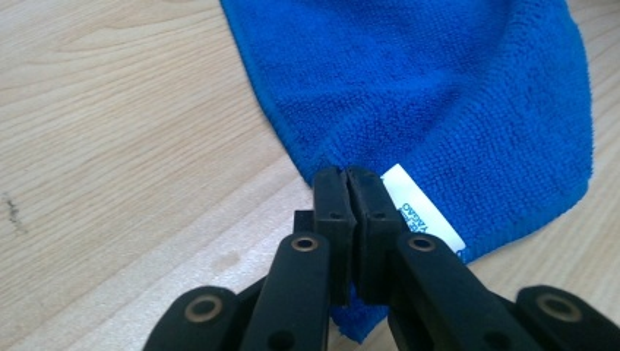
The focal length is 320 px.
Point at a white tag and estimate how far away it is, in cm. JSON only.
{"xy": [423, 215], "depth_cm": 9.6}
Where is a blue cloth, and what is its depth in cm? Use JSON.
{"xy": [436, 85], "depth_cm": 12.9}
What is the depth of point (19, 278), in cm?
10.5
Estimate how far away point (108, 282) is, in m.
0.105
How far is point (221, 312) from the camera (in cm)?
5.6
